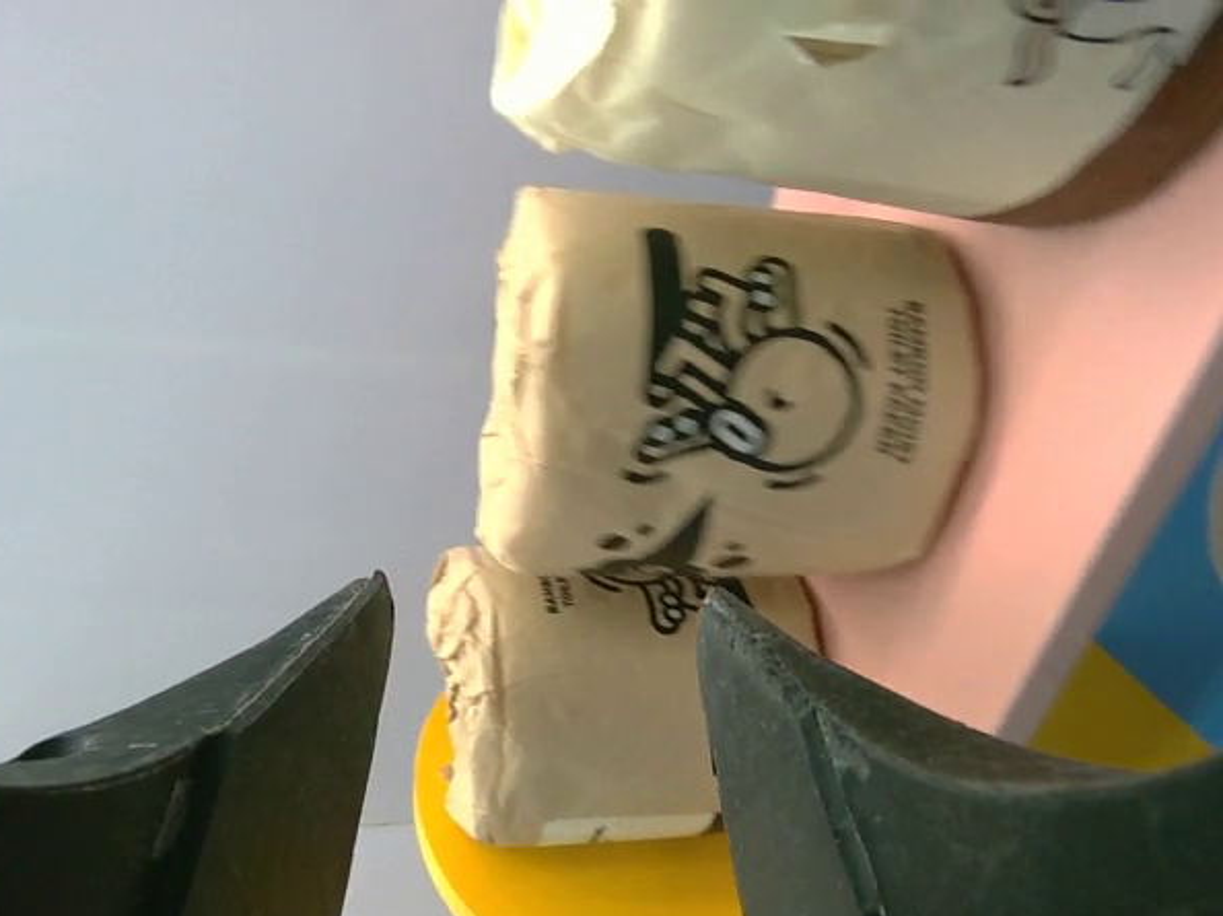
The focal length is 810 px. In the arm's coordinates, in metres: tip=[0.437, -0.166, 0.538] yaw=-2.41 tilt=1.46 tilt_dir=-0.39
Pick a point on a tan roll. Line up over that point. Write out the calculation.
Tan roll: at (736, 390)
Spot straight below the gripper: (1081, 617)
Gap right in the picture ≈ -0.010 m
Gap up in the picture ≈ 0.049 m
Picture right, in the arm's axes = (cos(yaw), sin(yaw)) = (cos(-2.41), sin(-2.41)) = (-0.744, -0.668)
Picture up, in the arm's axes = (-sin(yaw), cos(yaw)) = (0.668, -0.744)
Move = gap right × picture right + gap up × picture up = -0.010 × (-0.744, -0.668) + 0.049 × (0.668, -0.744) = (0.040, -0.030) m
Target = tip + move = (0.437, -0.166) + (0.040, -0.030) = (0.477, -0.196) m
Distance to move = √(0.040² + (-0.030)²) = 0.050 m
Lined up before the move (within 0.02 m)? 0.050 ≥ 0.02, so no
